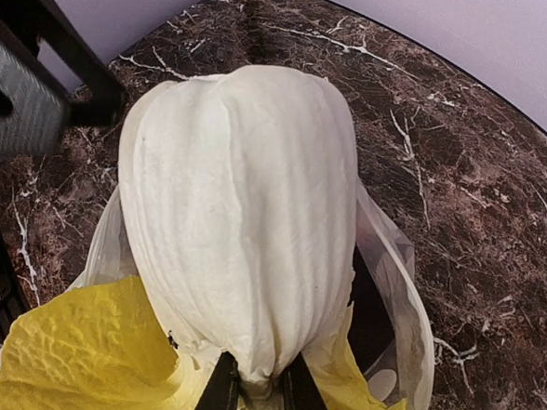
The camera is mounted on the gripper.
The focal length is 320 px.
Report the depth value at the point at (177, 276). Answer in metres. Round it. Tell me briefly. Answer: Estimated at 0.08 m.
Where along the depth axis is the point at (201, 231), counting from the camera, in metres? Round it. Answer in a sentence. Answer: I'd estimate 0.07 m.
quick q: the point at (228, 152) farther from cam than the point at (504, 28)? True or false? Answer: False
